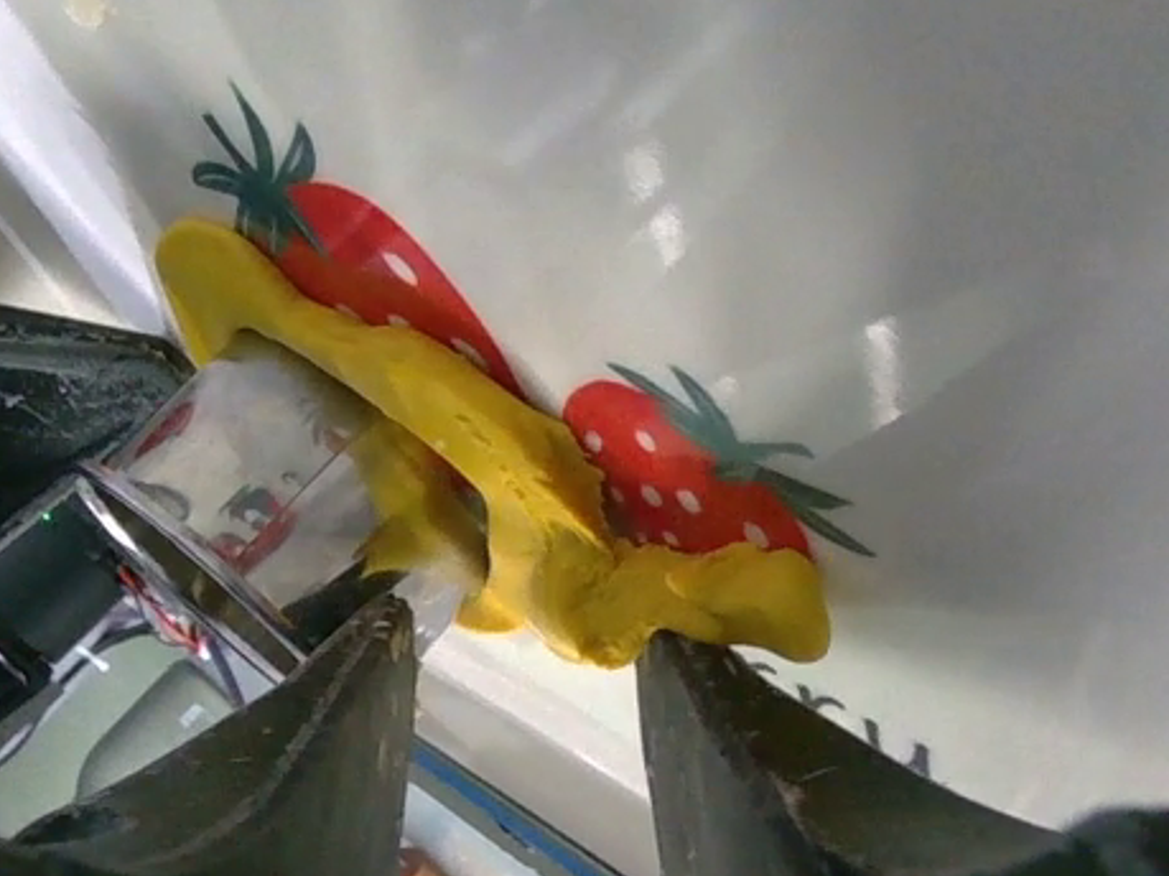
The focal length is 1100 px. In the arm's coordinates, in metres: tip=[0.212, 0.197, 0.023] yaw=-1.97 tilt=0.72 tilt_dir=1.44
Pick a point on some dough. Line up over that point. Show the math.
Dough: pixel (513, 495)
Going straight down, the gripper lands at: (576, 558)
Gap right in the picture ~ -0.005 m
Gap up in the picture ~ 0.023 m
Picture right, in the arm's axes = (cos(yaw), sin(yaw)) = (cos(-1.97), sin(-1.97)) = (-0.389, -0.921)
Picture up, in the arm's axes = (-sin(yaw), cos(yaw)) = (0.921, -0.389)
Move = gap right * picture right + gap up * picture up = -0.005 * (-0.389, -0.921) + 0.023 * (0.921, -0.389) = (0.023, -0.004) m
Goal = tip + move = (0.212, 0.197) + (0.023, -0.004) = (0.235, 0.193) m
Length of the move = sqrt(0.023**2 + (-0.004)**2) = 0.023 m
Lined up before the move (within 0.02 m)? 0.023 >= 0.02, so no
